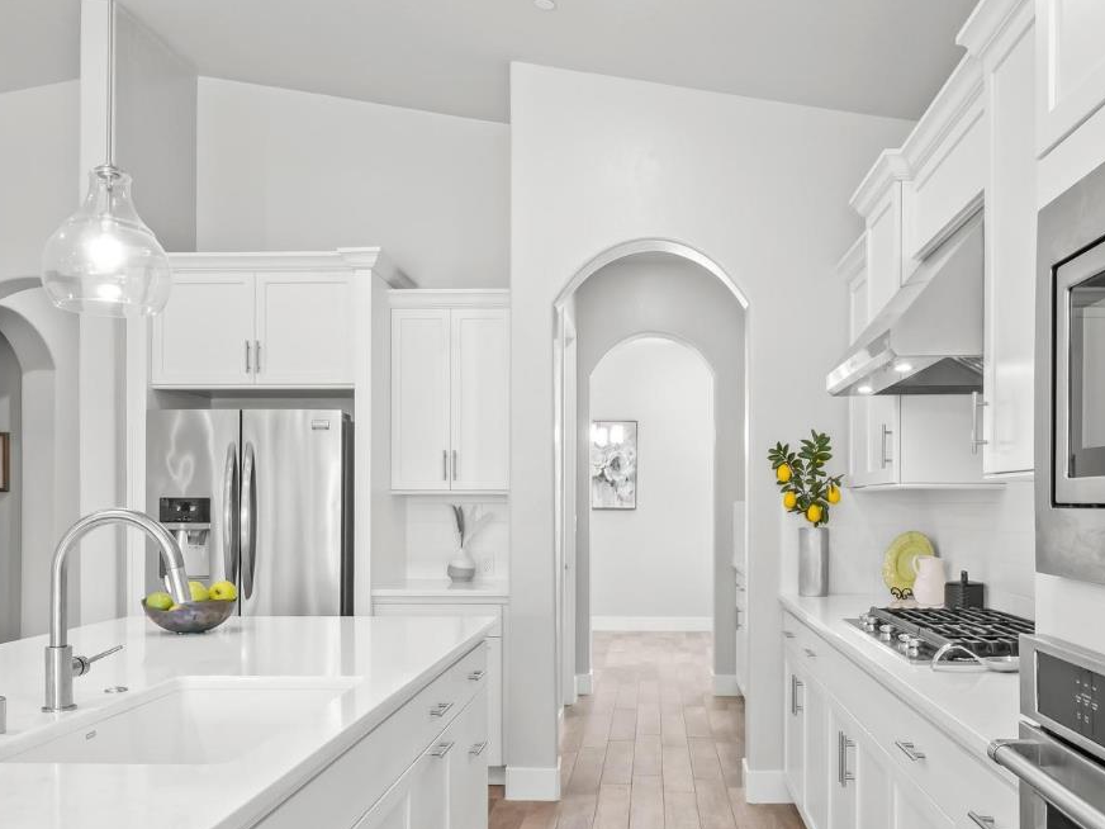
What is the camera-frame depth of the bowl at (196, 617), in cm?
310.0
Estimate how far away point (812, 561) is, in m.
4.168
